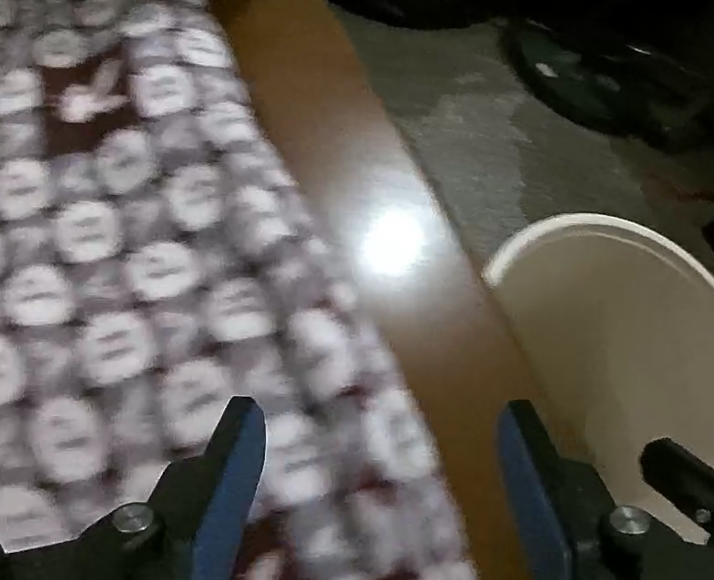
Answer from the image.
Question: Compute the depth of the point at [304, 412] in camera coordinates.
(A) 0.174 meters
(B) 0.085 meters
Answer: A

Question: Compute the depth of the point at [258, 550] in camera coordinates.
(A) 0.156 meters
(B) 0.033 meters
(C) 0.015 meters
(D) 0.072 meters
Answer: A

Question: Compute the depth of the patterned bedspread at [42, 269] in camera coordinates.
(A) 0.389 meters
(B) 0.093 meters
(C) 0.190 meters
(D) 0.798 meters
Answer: C

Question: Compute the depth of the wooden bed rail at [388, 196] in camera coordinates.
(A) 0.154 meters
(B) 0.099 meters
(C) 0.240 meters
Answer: C

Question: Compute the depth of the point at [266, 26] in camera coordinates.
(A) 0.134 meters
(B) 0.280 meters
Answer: B

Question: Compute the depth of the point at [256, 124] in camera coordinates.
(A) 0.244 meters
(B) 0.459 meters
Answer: A

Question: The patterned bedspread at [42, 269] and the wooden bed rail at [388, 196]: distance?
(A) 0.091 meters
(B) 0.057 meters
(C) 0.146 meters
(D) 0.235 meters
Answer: C

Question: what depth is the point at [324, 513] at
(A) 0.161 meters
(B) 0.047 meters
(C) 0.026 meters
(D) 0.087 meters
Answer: A

